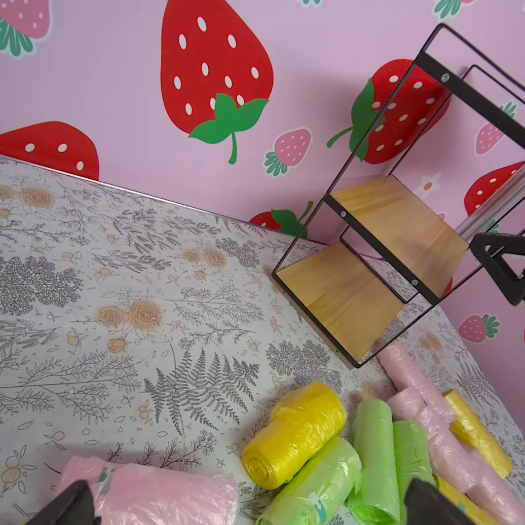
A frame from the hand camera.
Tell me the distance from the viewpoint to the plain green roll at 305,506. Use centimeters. I'd say 32.2 centimeters.
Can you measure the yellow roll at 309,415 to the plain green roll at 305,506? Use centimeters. I'd say 9.0 centimeters.
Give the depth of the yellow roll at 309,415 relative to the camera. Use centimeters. Its depth is about 38.6 centimeters.
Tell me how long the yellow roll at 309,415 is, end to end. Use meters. It comes to about 0.140 meters.
